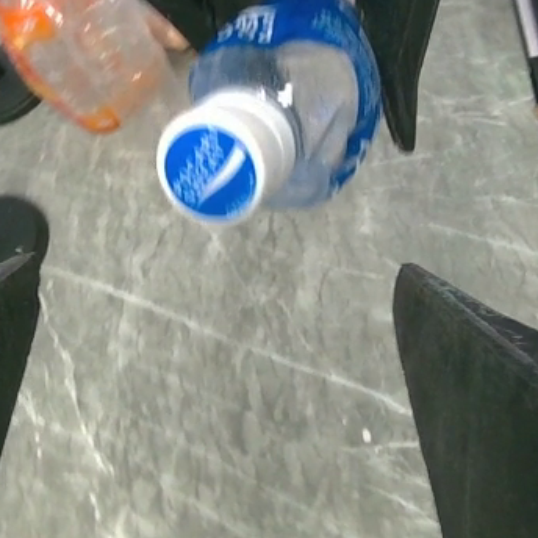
Set down on a tray, which would leave more free space on it, the white cap at pixel (227,152) or the bottle at pixel (279,129)? -> the white cap
Would making a life-size cutout of the white cap at pixel (227,152) as large as the bottle at pixel (279,129) really is require scaling it down? -> no
